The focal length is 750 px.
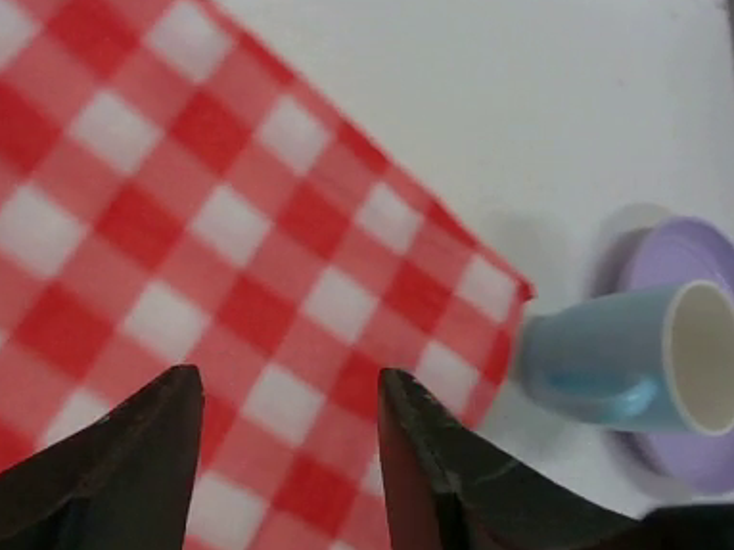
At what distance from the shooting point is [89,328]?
0.295m

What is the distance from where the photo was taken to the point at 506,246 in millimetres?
469

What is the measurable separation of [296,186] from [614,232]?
27.0cm

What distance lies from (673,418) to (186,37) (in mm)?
304

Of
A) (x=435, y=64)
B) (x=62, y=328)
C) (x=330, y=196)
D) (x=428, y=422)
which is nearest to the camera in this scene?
(x=428, y=422)

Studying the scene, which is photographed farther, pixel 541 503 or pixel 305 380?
pixel 305 380

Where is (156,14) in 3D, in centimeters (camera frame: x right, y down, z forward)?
(-9.8, -12.0, 34.5)

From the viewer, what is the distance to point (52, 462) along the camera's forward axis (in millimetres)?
93

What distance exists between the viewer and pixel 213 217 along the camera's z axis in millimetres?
341

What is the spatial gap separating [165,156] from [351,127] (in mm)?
108

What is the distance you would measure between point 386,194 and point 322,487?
0.156 meters

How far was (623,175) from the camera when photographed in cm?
55.9

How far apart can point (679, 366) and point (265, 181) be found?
25.6 centimetres

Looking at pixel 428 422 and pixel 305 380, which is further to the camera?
pixel 305 380

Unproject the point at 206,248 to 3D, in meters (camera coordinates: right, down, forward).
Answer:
(-0.073, -0.012, 0.336)

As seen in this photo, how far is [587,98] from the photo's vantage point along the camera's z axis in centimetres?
54.8

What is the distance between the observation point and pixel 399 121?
431 millimetres

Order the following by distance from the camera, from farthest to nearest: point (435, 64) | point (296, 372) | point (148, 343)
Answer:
1. point (435, 64)
2. point (296, 372)
3. point (148, 343)

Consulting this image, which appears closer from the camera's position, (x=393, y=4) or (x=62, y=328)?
(x=62, y=328)

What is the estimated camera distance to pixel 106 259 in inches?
12.04

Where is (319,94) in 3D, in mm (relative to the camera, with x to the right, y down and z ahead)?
(-25, -93, 392)

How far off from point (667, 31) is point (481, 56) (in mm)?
238

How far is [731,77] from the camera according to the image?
0.688 metres
